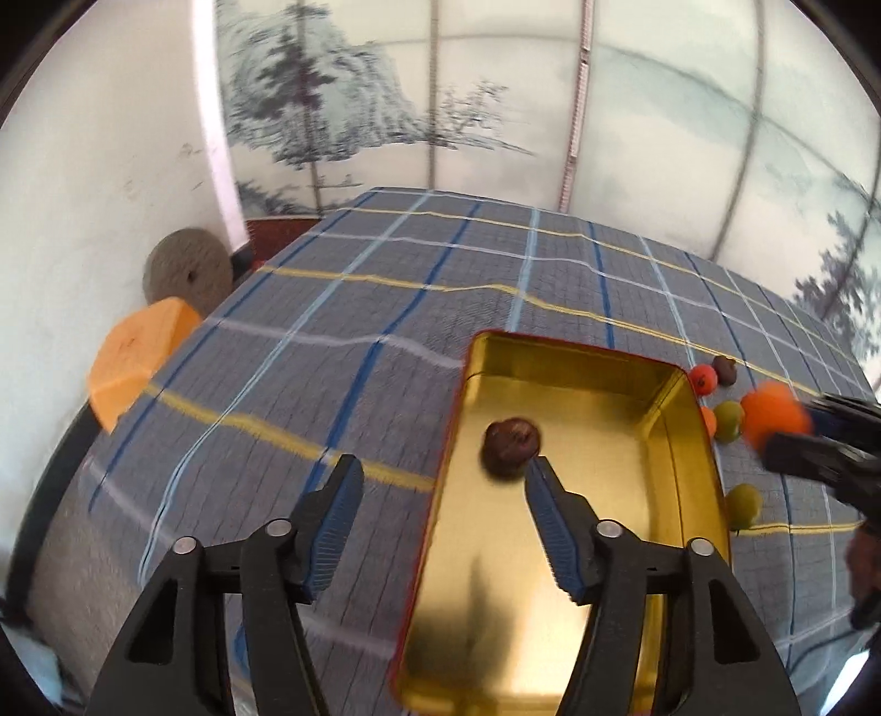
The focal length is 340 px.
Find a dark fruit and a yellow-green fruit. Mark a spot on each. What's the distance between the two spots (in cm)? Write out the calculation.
Dark fruit: pixel (512, 441), depth ≈ 20.6 cm
Yellow-green fruit: pixel (729, 413), depth ≈ 21.2 cm
Difference in the image plane ≈ 20.4 cm
Depth difference = 21.2 - 20.6 = 0.6 cm
Distance = √(difference in the image plane² + depth difference²) = √(20.4² + 0.6²) = 20.4 cm
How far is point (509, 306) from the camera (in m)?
0.34
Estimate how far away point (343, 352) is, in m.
0.28
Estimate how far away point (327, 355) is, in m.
0.28
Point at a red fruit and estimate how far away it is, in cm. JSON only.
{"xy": [702, 376], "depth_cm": 24.9}
